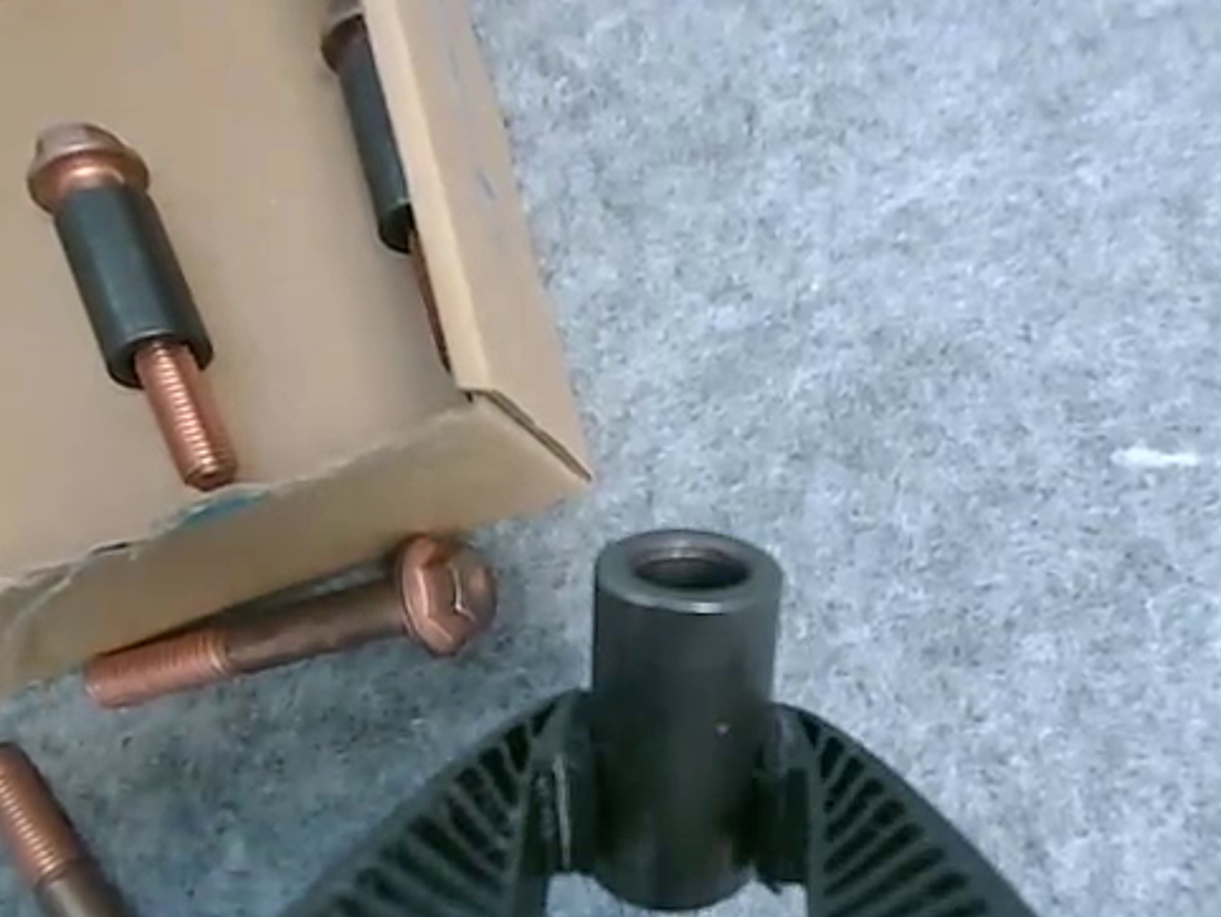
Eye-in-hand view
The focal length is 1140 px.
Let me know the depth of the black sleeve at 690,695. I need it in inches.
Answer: That's 4 inches.
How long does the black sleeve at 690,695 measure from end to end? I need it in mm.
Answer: About 40 millimetres.
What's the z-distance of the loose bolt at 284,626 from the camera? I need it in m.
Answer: The camera is 0.20 metres from the loose bolt at 284,626.
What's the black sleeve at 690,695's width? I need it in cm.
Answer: My estimate is 2 centimetres.
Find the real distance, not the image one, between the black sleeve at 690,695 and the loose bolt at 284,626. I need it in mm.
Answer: Estimated: 110 millimetres.
